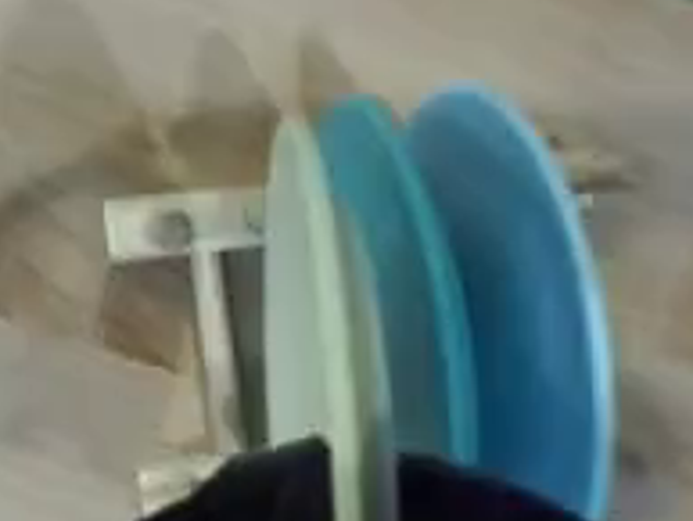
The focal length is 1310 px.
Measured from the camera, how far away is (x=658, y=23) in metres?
0.365

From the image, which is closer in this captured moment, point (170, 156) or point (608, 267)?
point (170, 156)

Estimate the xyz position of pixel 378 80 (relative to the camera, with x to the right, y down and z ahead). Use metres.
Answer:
(0.008, -0.047, 0.350)

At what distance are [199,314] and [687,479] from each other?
0.146m

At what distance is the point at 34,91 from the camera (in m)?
0.334

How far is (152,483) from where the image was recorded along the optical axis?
33.1 cm

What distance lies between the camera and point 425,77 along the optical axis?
35.3 centimetres

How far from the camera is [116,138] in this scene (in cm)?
33.7

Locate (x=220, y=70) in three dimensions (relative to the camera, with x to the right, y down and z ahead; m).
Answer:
(-0.032, -0.048, 0.342)

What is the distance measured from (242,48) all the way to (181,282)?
6.2 centimetres

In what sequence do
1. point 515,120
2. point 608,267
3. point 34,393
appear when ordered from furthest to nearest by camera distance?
point 608,267 > point 34,393 > point 515,120

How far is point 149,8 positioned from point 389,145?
0.113 metres

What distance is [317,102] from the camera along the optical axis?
1.138ft

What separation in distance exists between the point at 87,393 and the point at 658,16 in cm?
18.4

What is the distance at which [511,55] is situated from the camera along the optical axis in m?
0.357

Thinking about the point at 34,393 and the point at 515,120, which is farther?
the point at 34,393

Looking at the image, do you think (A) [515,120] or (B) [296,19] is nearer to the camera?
(A) [515,120]

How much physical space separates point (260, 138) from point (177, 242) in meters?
0.038

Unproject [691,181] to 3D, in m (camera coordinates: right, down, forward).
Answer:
(0.095, -0.021, 0.367)

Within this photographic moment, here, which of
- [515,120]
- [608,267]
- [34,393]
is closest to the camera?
[515,120]

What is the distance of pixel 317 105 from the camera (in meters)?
0.347

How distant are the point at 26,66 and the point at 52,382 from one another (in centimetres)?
7.9

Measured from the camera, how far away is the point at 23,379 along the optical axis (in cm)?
33.4
